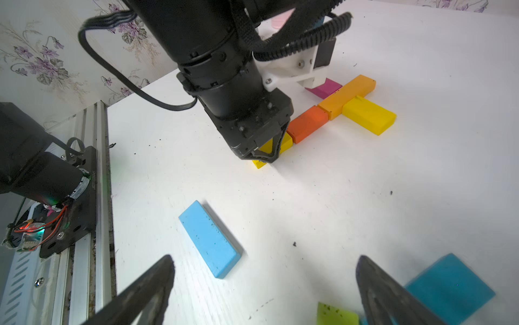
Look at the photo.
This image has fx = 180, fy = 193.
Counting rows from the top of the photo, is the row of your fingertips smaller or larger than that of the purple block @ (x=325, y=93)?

The row number is larger for the fingertips.

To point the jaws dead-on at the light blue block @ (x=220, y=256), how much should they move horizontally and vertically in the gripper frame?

It's 1.6 in left and 2.9 in down in the gripper's frame.

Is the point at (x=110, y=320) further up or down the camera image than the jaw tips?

In the camera image, the point at (x=110, y=320) appears further down.

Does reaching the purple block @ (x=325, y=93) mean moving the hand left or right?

Right!

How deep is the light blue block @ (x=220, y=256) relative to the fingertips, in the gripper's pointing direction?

Looks like 2.4 in.

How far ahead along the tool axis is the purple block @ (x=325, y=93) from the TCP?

Approximately 9.6 in.

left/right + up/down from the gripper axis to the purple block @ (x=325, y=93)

The alignment correction needed for the purple block @ (x=325, y=93) in the gripper's frame is 4.0 in right and 1.9 in up.

